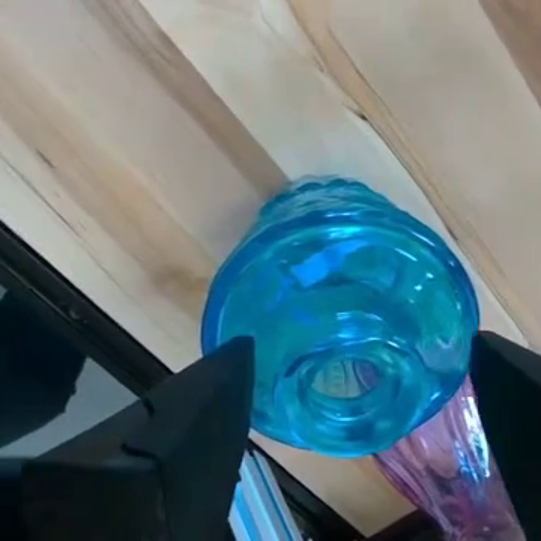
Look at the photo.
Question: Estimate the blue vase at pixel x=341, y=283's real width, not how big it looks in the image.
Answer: Around 2.4 inches.

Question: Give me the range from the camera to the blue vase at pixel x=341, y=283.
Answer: Around 4.3 inches.

